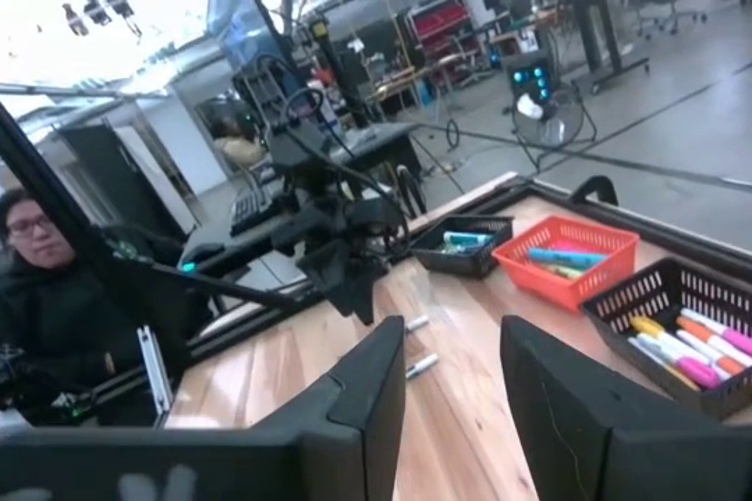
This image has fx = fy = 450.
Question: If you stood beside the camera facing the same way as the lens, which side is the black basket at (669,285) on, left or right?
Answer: right

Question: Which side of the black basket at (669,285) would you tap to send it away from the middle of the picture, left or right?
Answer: left

